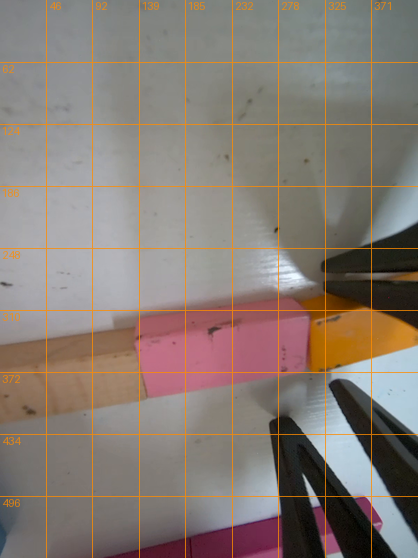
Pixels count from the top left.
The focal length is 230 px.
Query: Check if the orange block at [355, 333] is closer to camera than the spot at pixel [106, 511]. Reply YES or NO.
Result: YES.
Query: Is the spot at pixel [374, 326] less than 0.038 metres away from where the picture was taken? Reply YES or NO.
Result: NO.
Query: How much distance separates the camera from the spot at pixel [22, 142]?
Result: 0.070 metres.
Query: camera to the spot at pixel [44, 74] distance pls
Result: 0.066 metres.
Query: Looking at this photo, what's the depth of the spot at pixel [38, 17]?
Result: 0.062 metres.
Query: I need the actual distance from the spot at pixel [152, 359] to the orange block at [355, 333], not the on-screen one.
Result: 0.072 metres.
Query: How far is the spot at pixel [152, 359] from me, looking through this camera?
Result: 0.084 metres.
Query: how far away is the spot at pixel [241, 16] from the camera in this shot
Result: 0.068 metres.
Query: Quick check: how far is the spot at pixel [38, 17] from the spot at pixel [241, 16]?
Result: 0.051 metres.
